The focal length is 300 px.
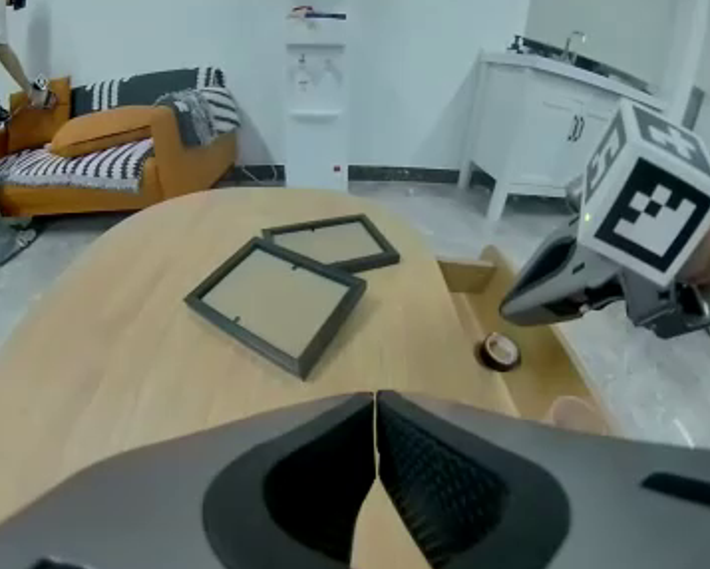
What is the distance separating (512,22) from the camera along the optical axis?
1149 millimetres

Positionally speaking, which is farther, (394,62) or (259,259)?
(394,62)

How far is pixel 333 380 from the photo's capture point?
0.804 ft

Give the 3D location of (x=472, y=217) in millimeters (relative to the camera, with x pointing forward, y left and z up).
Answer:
(1435, -599, 336)

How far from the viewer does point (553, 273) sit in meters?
0.201

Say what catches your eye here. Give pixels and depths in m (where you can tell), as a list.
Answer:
- water dispenser (313, 50)
- white cabinet (547, 120): 1.075 m
- orange sofa (191, 166): 1.045 m

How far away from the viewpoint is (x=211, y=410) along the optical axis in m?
0.218

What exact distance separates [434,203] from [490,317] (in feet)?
3.918

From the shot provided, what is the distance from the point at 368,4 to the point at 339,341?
1.634m

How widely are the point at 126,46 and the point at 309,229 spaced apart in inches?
70.02

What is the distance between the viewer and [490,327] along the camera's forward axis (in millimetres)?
450

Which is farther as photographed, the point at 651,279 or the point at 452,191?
the point at 452,191

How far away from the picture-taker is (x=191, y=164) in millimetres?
1041

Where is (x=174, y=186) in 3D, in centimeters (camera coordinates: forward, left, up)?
(101.3, 69.1, 35.9)

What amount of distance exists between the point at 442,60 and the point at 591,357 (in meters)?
1.547

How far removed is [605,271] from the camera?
0.143 metres

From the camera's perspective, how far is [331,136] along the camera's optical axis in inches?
48.66

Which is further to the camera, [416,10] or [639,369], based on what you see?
[416,10]
